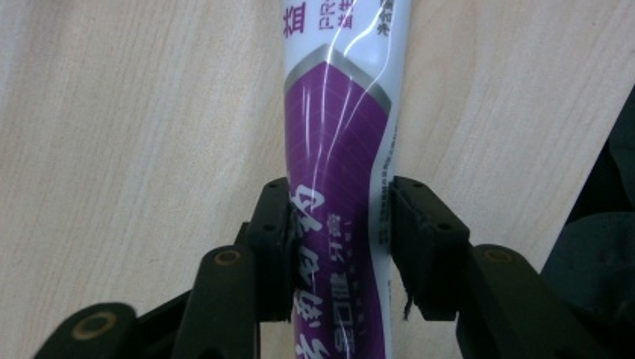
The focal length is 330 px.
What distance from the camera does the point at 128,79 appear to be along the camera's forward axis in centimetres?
10.4

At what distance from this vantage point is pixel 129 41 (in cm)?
10.3

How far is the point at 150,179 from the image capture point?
10.9cm

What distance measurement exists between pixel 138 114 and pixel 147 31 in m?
0.026

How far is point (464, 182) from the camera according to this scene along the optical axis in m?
0.108

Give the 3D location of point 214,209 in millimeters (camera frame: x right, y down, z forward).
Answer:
(-35, 10, 111)

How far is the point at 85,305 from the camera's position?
0.116 m

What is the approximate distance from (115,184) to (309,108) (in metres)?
0.076

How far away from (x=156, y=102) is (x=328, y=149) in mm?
65

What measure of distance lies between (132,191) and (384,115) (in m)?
0.086

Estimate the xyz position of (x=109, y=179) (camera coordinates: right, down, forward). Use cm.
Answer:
(-7.0, 0.0, 10.9)

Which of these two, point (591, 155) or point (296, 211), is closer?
point (296, 211)

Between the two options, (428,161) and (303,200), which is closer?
(303,200)

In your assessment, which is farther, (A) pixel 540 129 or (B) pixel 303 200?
(A) pixel 540 129

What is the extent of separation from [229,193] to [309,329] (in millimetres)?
53

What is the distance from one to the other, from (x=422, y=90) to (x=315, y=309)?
0.073 m

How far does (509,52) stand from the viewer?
0.103m

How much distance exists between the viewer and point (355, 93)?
2.97 inches

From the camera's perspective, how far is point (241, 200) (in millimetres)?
110

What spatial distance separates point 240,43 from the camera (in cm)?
10.3

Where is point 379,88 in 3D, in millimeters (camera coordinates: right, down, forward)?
(15, -21, 77)
